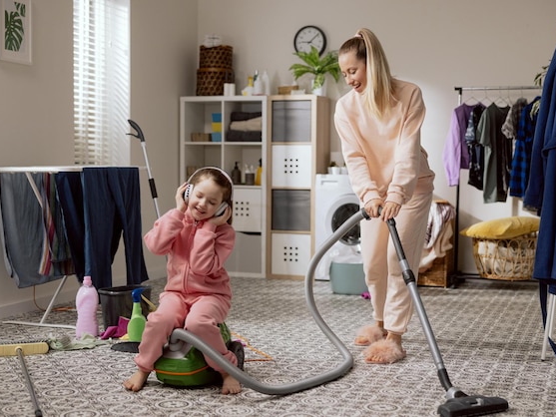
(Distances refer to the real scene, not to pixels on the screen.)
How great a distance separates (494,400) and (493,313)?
7.04 ft

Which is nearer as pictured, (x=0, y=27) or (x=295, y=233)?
(x=0, y=27)

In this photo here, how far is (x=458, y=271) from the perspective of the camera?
242 inches

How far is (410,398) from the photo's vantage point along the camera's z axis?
280cm

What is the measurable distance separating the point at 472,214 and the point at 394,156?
296cm

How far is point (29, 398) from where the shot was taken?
2771 millimetres

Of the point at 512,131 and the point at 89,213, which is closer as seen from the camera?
the point at 89,213

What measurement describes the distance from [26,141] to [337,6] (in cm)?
294

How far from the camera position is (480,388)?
2.95 meters

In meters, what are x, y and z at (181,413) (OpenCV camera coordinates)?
(-0.32, 0.67, 2.60)

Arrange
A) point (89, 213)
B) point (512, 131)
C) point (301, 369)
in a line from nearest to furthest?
point (301, 369), point (89, 213), point (512, 131)

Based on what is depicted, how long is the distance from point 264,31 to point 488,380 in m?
4.22

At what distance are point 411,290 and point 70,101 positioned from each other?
9.72 ft

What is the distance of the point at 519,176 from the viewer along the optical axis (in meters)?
5.55

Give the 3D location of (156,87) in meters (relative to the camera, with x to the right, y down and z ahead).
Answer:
(-0.92, -0.91, 5.98)

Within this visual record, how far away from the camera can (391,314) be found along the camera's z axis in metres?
3.42

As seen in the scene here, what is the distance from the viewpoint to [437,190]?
6205 mm

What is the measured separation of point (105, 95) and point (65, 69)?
667mm

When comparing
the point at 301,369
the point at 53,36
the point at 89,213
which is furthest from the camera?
the point at 53,36

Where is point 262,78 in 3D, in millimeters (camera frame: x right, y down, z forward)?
(-128, -1046, 6361)

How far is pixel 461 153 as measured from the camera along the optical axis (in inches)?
233

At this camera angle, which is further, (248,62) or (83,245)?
(248,62)

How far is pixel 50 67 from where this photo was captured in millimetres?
4738
